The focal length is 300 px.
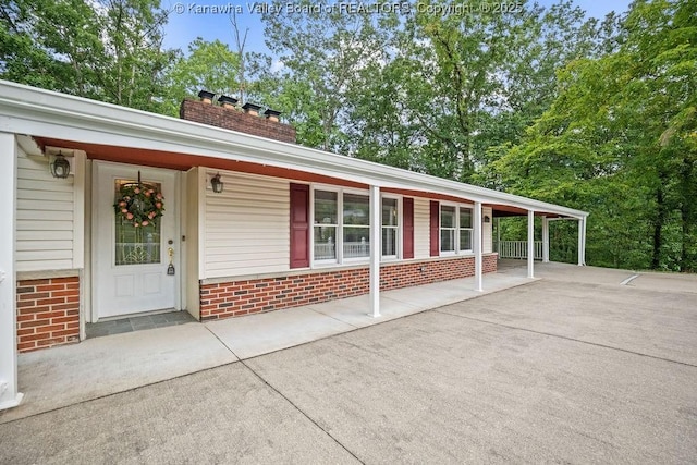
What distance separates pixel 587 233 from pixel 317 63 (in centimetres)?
1662

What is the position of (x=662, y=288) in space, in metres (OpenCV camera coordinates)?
(7.82, 1.38, 7.47)

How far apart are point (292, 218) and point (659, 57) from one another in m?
9.86

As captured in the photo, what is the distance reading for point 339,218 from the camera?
601 cm

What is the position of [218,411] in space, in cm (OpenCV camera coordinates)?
(-98, 135, 227)

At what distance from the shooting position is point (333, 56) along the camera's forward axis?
16328mm

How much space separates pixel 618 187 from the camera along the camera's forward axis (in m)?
11.5

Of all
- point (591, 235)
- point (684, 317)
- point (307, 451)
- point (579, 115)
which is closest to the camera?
point (307, 451)

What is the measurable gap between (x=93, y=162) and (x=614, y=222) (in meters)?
18.1

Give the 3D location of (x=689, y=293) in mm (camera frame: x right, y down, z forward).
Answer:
(7705, 1376, 6773)

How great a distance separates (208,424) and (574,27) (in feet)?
70.1

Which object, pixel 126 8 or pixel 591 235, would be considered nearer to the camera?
pixel 126 8

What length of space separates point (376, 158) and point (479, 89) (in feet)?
21.1

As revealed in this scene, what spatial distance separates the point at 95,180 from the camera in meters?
4.09

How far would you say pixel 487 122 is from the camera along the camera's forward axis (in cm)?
1515

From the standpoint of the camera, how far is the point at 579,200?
13.7 metres

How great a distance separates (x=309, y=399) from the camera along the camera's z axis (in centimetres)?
244

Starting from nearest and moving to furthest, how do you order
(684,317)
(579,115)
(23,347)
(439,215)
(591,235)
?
1. (23,347)
2. (684,317)
3. (439,215)
4. (579,115)
5. (591,235)

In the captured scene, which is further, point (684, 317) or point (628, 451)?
point (684, 317)

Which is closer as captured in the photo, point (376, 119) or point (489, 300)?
point (489, 300)

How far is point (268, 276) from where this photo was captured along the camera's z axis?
499 centimetres

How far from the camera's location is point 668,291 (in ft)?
23.1

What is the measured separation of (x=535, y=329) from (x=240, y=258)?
4482 mm
